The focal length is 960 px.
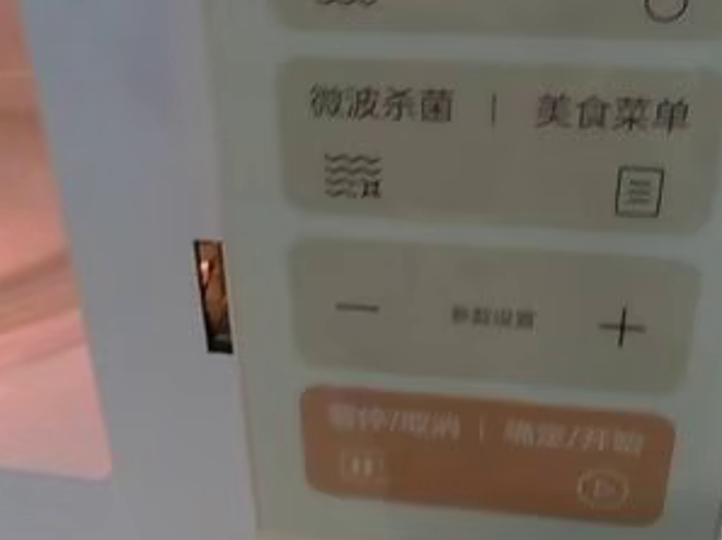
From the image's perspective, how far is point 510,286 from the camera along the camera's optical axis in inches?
5.50

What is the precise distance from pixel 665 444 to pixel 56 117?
10.6cm

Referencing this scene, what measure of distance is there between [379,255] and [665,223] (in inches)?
1.61

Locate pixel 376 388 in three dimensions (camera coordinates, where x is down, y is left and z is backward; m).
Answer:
(0.019, -0.003, -0.153)

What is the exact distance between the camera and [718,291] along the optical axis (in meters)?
0.134

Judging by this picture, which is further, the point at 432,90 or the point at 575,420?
the point at 575,420

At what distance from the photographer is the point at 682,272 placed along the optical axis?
13.3cm

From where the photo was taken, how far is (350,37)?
0.127 metres

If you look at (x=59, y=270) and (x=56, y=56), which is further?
(x=59, y=270)

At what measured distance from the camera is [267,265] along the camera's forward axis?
14.6 centimetres

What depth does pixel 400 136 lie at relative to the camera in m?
0.132

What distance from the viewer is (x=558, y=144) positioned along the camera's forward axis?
12.8cm

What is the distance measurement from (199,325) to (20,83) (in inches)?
13.23

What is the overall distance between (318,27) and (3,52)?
38.9 cm

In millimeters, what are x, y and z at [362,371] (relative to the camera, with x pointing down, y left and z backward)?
(16, 0, -152)

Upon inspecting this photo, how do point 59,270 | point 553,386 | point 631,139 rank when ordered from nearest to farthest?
point 631,139 → point 553,386 → point 59,270

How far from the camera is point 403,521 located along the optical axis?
166mm

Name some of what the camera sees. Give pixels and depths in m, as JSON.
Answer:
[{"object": "orange-red key", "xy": [485, 458], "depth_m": 0.156}]
